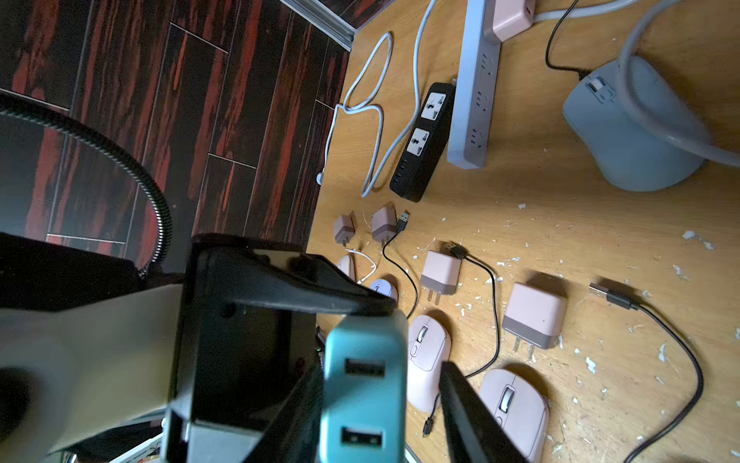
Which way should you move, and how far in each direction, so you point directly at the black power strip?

Right 7.1 centimetres / up 4.0 centimetres.

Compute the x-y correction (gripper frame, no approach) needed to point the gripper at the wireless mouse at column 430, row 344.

Right 6.0 centimetres / down 16.5 centimetres.

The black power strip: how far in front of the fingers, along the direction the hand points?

Roughly 32.3 centimetres.

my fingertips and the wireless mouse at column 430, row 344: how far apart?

Roughly 23.6 centimetres.

